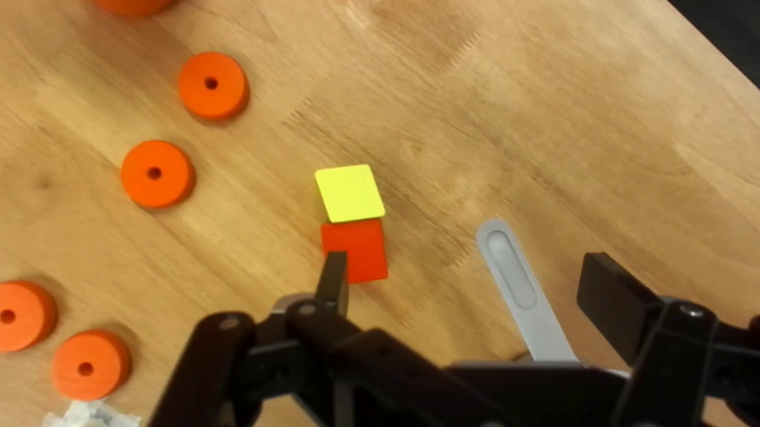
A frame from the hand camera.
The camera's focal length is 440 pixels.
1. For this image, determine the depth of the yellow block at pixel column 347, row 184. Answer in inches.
8.8
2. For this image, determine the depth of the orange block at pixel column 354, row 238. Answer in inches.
9.0
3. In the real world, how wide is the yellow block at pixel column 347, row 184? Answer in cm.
2.9
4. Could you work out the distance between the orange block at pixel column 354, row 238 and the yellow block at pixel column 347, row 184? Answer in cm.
2.8
